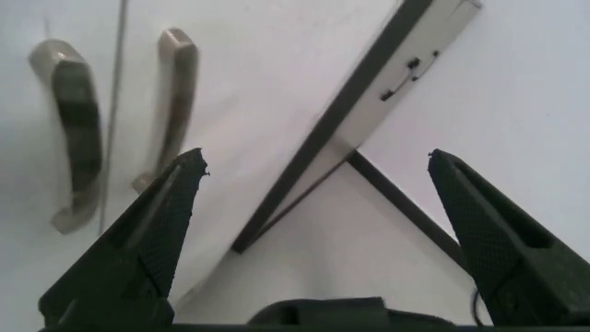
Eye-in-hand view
**Question:** How far does the camera sit from pixel [576, 231]? Give it in centimeters. Use a full sentence.
**Answer:** The image puts pixel [576, 231] at a depth of 90.6 cm.

